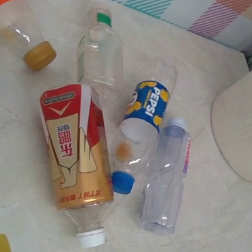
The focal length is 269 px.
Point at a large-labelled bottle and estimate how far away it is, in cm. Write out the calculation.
Location: (74, 152)
Opposite edges: (67, 85), (93, 246)
Size in the image = √((93 - 67)² + (246 - 85)²) = 163 px
Physical size ≈ 17.9 cm
Distance from the camera = focal length × physical size / size in the image = 269 × 17.9 / 163 = 29.5 cm
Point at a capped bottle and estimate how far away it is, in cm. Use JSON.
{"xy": [98, 50], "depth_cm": 37.9}
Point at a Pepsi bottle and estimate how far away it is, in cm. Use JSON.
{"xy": [146, 108], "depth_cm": 37.7}
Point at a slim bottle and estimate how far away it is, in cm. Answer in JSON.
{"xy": [164, 180], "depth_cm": 36.0}
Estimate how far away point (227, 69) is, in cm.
65.9
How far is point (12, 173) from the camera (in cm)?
30.4
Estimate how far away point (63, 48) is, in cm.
40.2
